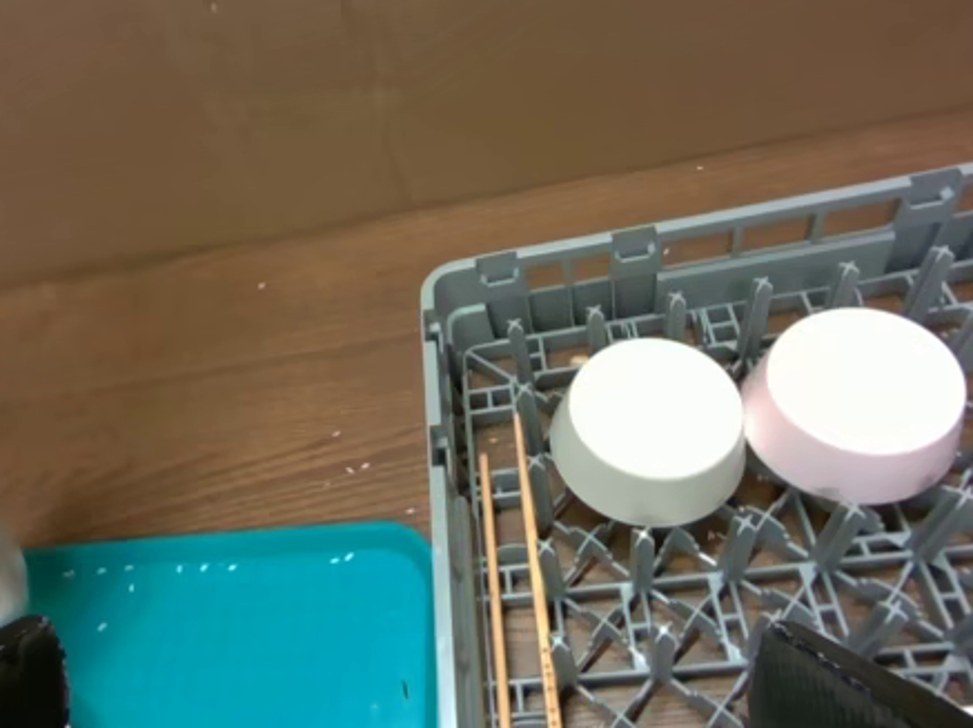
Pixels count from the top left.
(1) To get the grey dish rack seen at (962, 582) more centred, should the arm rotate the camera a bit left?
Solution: no
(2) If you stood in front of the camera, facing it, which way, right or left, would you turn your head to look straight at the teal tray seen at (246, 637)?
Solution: right
